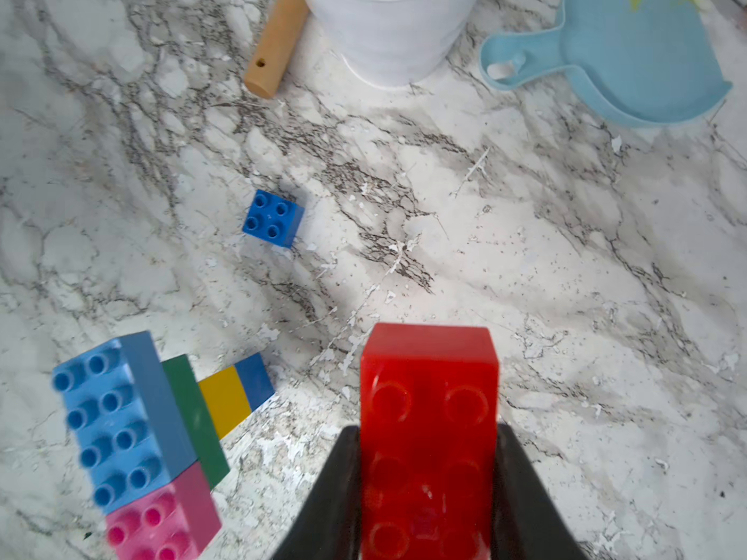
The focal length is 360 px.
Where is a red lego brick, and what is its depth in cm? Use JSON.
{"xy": [430, 368], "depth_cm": 7.8}
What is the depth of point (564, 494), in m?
0.267
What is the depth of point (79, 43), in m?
0.285
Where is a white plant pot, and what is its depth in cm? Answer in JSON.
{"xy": [394, 35], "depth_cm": 20.0}
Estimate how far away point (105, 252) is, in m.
0.273
